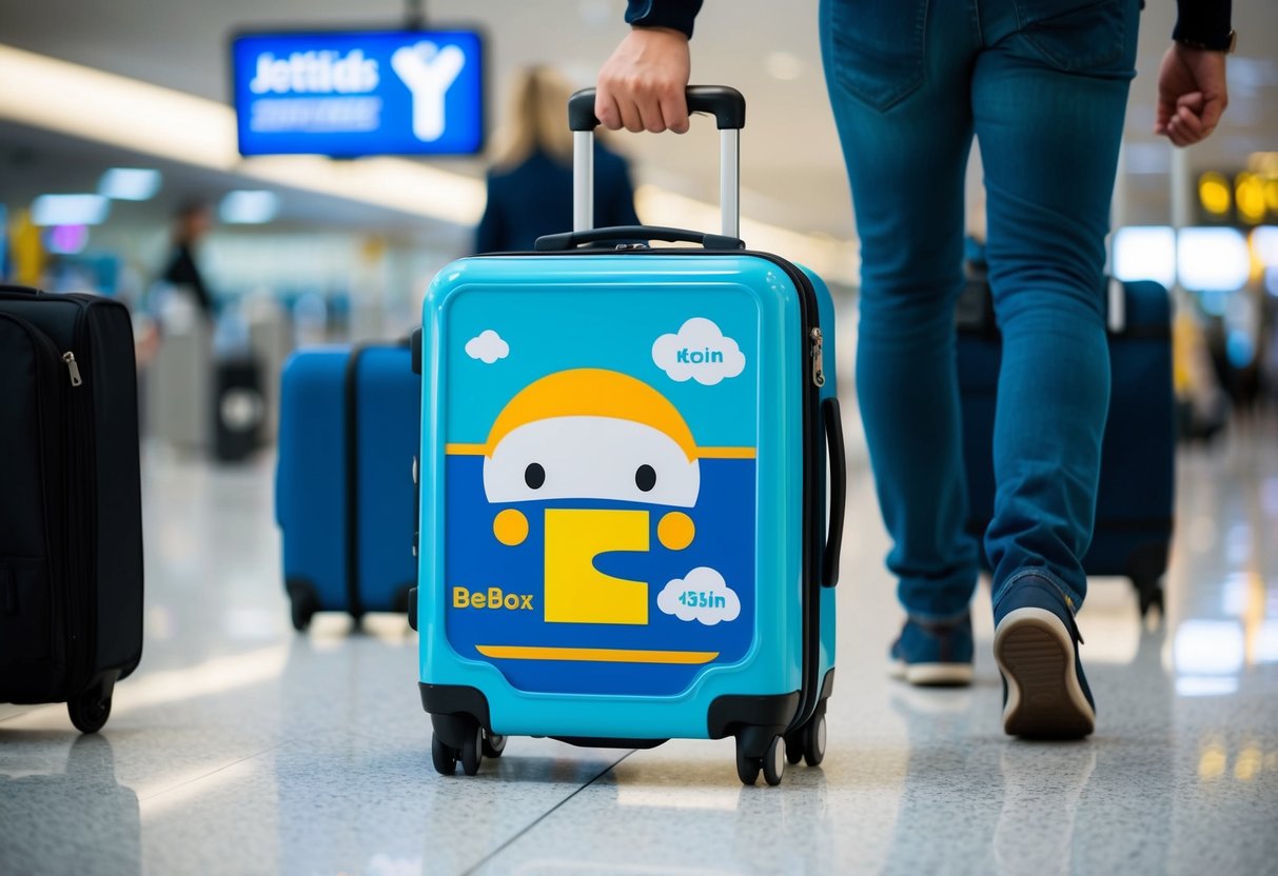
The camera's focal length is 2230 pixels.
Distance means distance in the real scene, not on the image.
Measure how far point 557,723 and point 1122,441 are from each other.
around 1.6 m

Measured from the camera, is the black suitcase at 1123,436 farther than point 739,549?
yes

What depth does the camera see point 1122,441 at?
around 3.7 m

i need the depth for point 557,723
around 2.4 m

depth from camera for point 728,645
around 2.4 m

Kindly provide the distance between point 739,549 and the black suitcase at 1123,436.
around 1.5 m

